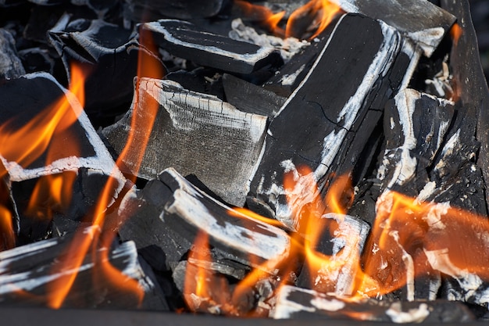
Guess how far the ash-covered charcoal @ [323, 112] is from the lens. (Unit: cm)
38.5 centimetres

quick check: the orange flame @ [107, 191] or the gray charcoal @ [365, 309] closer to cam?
the gray charcoal

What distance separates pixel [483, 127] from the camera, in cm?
39.0 centimetres

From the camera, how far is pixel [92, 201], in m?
0.376 metres

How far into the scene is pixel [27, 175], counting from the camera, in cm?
35.5 centimetres

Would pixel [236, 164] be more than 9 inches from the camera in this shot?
yep

